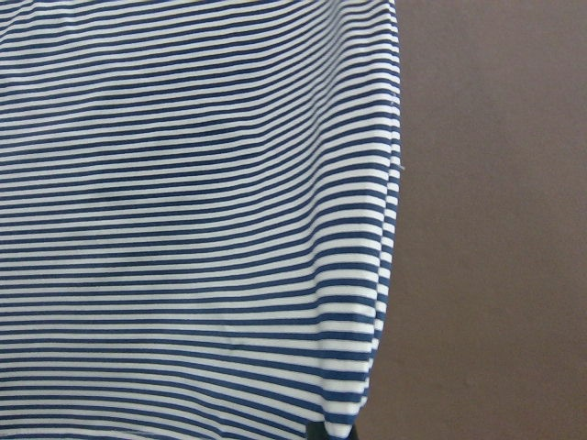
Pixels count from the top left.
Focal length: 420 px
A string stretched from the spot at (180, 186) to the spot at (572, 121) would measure 8.9 in.
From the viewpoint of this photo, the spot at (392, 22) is 8.1 in away.
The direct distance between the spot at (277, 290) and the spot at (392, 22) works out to 5.5 in.
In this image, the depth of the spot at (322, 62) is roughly 8.7 in.
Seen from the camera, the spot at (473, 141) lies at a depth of 9.8 in.
